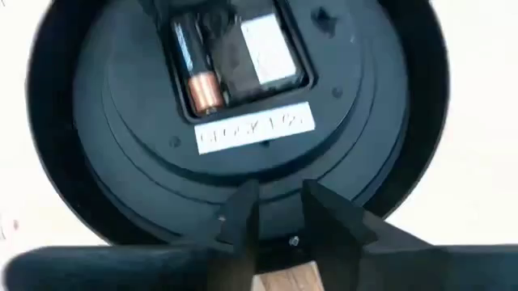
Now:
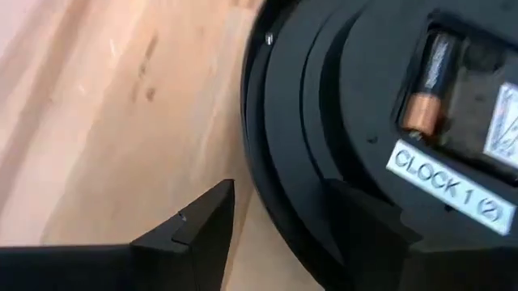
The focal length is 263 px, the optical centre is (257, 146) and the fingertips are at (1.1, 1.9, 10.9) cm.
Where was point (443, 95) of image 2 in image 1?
[212, 66]
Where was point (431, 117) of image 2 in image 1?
[214, 88]
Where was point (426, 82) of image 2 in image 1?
[187, 67]
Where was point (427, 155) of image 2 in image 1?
[223, 119]
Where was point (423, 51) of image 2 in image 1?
[170, 44]
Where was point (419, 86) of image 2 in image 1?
[184, 73]
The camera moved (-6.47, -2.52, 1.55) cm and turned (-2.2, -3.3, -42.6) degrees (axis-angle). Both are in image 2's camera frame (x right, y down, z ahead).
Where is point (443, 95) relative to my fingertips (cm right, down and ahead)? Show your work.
In image 1: (212, 66)
Lens distortion: small
Corrected for the turn = (212, 66) rotated by (2.2, 3.3, 42.6) degrees = (296, 52)
Parallax in x = 296 - 443 = -147 px
Pixels from centre = 296 - 257 = 39 px
Depth = (focal length * move right - pixels from centre * move ahead) / parallax = (263 * (-6.47) - 39 * 1.55) / (-147) = (-1701.61 - 60.45) / (-147) = -1762.06 / (-147) = 12.0 cm
Right of the camera = (x - centre x) * depth / focal length = (443 - 257) * 12.0 / 263 = 8.5 cm
Down from the camera = (y - centre y) * depth / focal length = (95 - 146) * 12.0 / 263 = -2.3 cm
Offset = (right, down, depth) - fingertips = (8.5, -2.3, 12.0) - (1.1, 1.9, 10.9) = (7.4, -4.2, 1.1) cm
Would the fingertips close on that exact spot? no
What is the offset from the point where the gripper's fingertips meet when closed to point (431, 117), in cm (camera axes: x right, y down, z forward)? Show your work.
In image 1: (214, 88)
Lens distortion: small
Corrected for the turn = (214, 88) rotated by (2.2, 3.3, 42.6) degrees = (282, 70)
Parallax in x = 282 - 431 = -149 px
Pixels from centre = 282 - 257 = 25 px
Depth = (focal length * move right - pixels from centre * move ahead) / parallax = (263 * (-6.47) - 25 * 1.55) / (-149) = (-1701.61 - 38.75) / (-149) = -1740.36 / (-149) = 11.7 cm
Right of the camera ~ 7.9 cm
Down from the camera ~ -1.3 cm
Offset = (right, down, depth) - fingertips = (7.9, -1.3, 11.7) - (1.1, 1.9, 10.9) = (6.8, -3.2, 0.8) cm
Would the fingertips close on that exact spot? no
